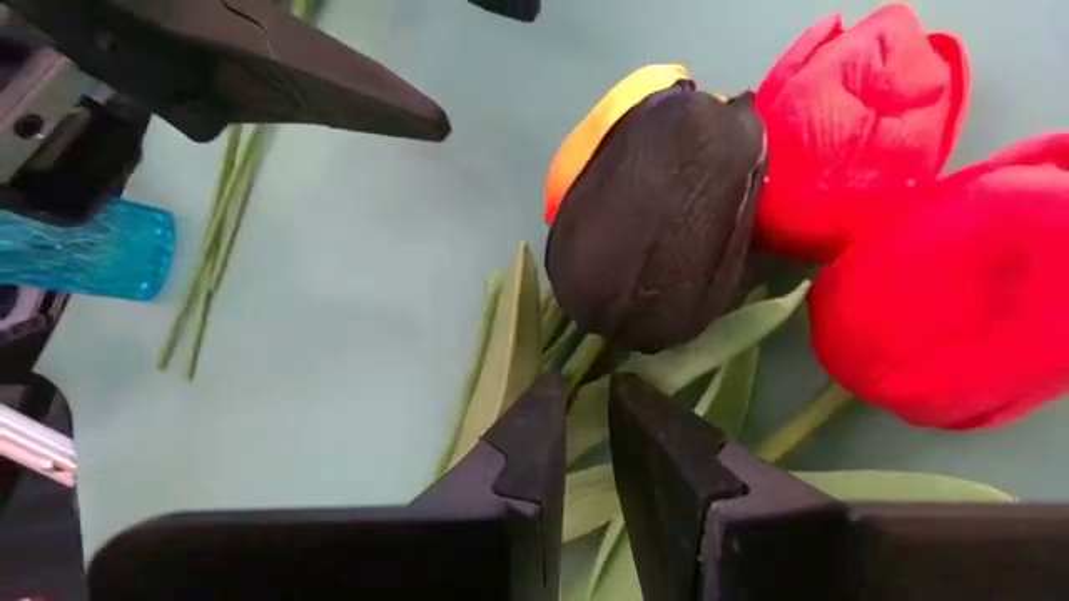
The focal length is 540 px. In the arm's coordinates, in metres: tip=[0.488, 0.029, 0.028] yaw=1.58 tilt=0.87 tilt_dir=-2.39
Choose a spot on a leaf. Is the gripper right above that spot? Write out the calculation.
Leaf: pixel (670, 368)
Where the gripper would land: (658, 398)
Gap right in the image ≈ 0.010 m
Gap up in the image ≈ 0.005 m
Image right, in the arm's axes = (cos(yaw), sin(yaw)) = (cos(1.58), sin(1.58)) = (-0.009, 1.000)
Image up, in the arm's axes = (-sin(yaw), cos(yaw)) = (-1.000, -0.009)
Move = gap right × image right + gap up × image up = 0.010 × (-0.009, 1.000) + 0.005 × (-1.000, -0.009) = (-0.005, 0.010) m
Goal = tip + move = (0.488, 0.029) + (-0.005, 0.010) = (0.483, 0.039) m
Length of the move = √((-0.005)² + 0.010²) = 0.011 m
Lined up (within 0.02 m)? 0.011 < 0.02, so yes
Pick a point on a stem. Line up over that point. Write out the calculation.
Stem: pixel (832, 399)
Where the gripper would land: (658, 398)
Gap right in the image ≈ 0.039 m
Gap up in the image ≈ -0.002 m
Image right, in the arm's axes = (cos(yaw), sin(yaw)) = (cos(1.58), sin(1.58)) = (-0.009, 1.000)
Image up, in the arm's axes = (-sin(yaw), cos(yaw)) = (-1.000, -0.009)
Move = gap right × image right + gap up × image up = 0.039 × (-0.009, 1.000) + (-0.002) × (-1.000, -0.009) = (0.002, 0.039) m
Goal = tip + move = (0.488, 0.029) + (0.002, 0.039) = (0.490, 0.068) m
Length of the move = √(0.002² + 0.039²) = 0.039 m
Already lined up (within 0.02 m)? 0.039 ≥ 0.02, so no
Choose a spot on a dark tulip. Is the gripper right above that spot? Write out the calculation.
Dark tulip: pixel (647, 247)
Where the gripper would land: (658, 398)
Gap right in the image ≈ 0.022 m (measured in the arm's xy plane; from this camera angle, the point appears left of the landing spot)
Gap up in the image ≈ 0.021 m
Image right, in the arm's axes = (cos(yaw), sin(yaw)) = (cos(1.58), sin(1.58)) = (-0.009, 1.000)
Image up, in the arm's axes = (-sin(yaw), cos(yaw)) = (-1.000, -0.009)
Move = gap right × image right + gap up × image up = 0.022 × (-0.009, 1.000) + 0.021 × (-1.000, -0.009) = (-0.021, 0.022) m
Goal = tip + move = (0.488, 0.029) + (-0.021, 0.022) = (0.467, 0.051) m
Length of the move = √((-0.021)² + 0.022²) = 0.030 m
Lined up (within 0.02 m)? 0.030 ≥ 0.02, so no
